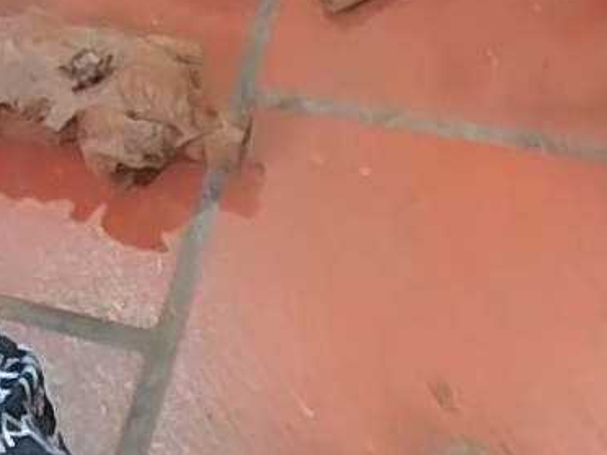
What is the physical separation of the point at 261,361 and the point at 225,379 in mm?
31

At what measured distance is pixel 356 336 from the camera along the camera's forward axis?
0.768m

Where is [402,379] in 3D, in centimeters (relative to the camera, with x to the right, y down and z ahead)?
(6.8, 10.9, 75.0)

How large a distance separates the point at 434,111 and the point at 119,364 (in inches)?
14.19

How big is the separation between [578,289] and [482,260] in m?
0.071

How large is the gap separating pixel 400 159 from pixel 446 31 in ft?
0.507

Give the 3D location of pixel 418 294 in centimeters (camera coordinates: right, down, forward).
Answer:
(8.5, 4.9, 78.3)

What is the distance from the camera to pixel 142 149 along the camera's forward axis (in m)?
0.750

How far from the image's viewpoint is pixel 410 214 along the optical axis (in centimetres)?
81.8

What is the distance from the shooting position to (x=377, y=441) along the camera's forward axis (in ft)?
2.373

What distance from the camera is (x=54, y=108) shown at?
29.53 inches

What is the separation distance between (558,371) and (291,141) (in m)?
0.278

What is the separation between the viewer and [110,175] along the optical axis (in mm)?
766

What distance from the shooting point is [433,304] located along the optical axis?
0.778 meters

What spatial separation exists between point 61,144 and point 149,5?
0.227 m

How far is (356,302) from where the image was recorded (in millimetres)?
782

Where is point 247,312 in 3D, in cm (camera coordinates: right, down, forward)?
(-4.7, 6.6, 77.5)

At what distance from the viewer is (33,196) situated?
2.688ft
